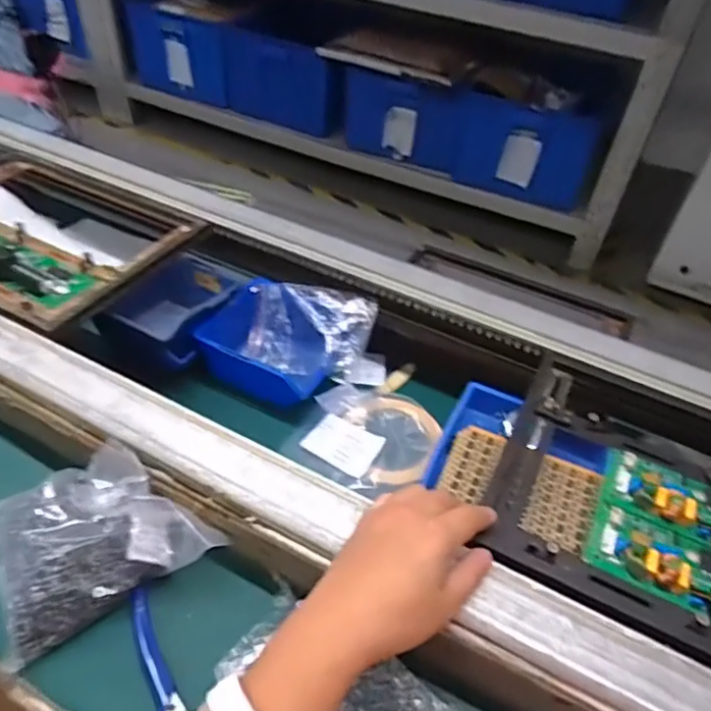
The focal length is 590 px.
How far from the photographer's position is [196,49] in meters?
2.604

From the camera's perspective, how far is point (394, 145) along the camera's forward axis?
2369 millimetres

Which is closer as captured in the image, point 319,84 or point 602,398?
point 602,398

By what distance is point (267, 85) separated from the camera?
2.540 meters

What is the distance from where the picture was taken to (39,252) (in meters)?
0.610

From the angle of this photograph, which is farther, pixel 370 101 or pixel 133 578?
pixel 370 101

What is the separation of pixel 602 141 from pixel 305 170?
1248mm

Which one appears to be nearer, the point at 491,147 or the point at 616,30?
the point at 616,30

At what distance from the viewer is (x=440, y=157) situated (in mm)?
2311

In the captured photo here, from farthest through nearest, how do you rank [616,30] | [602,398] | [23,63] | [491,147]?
1. [491,147]
2. [616,30]
3. [23,63]
4. [602,398]

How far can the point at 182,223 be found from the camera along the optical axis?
69.4 cm

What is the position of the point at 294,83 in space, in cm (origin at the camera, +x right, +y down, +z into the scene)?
(-25.1, -110.9, 246.1)

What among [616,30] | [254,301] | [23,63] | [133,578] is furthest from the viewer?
[616,30]

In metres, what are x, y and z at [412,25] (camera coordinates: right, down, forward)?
(0.215, -1.235, 2.256)

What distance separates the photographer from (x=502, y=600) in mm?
359

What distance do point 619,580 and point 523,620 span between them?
0.274 ft

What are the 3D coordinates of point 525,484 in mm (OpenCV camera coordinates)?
(133, 101, 462)

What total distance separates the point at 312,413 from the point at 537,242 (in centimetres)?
185.8

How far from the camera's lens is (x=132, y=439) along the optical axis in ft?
1.406

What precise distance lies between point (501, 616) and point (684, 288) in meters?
2.131

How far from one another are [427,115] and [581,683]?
2.198 m

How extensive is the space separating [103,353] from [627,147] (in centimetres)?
188.2

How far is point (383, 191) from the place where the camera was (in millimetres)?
2561
